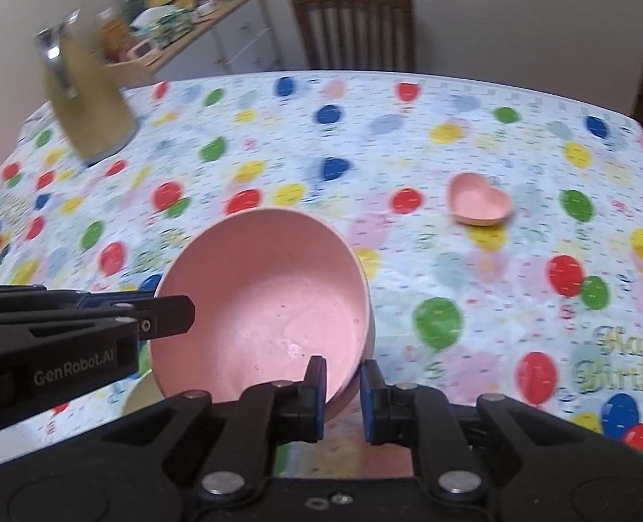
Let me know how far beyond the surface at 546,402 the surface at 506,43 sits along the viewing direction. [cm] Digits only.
75.0

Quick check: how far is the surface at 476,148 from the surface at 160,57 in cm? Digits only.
81.5

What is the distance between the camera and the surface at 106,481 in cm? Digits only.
5.1

